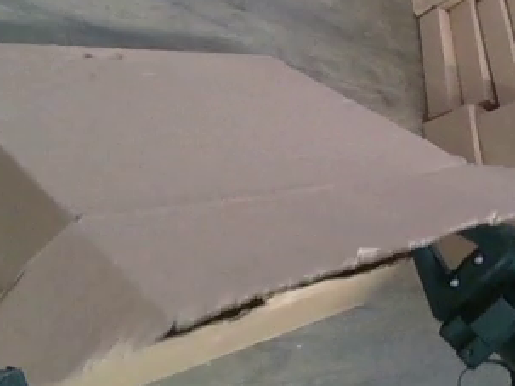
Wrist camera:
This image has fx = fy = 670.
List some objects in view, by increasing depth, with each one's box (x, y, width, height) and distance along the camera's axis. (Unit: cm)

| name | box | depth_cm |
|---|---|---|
| small brown cardboard box | [423, 105, 61, 162] | 68.0 |
| small brown cardboard box | [418, 9, 44, 108] | 73.0 |

